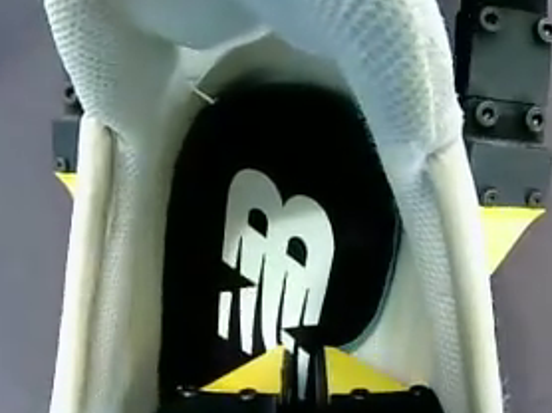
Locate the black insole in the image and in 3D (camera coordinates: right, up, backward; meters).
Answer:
(282, 132), at (0.002, 0.018, -0.099)

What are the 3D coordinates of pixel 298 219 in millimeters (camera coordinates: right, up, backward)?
(6, -3, -102)

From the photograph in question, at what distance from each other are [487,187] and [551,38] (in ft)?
0.12

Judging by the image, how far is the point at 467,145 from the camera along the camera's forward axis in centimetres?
7.7

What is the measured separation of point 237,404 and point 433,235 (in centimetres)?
5.1

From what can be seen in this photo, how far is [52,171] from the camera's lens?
163 millimetres

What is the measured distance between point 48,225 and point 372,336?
5.43 inches

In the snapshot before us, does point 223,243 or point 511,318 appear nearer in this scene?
point 223,243

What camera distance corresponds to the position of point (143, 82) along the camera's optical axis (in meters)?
0.06

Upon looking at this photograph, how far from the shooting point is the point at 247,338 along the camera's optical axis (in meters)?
0.11

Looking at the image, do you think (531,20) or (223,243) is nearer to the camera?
(531,20)

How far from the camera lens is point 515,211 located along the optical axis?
0.259 ft

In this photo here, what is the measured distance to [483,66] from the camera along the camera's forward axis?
0.08 m

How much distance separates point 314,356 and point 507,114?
0.243 feet

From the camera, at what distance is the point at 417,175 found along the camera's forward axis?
0.06 metres

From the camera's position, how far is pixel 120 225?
2.68 inches

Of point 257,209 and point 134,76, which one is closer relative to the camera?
point 134,76

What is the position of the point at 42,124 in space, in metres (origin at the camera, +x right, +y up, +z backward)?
(-0.107, 0.037, -0.168)
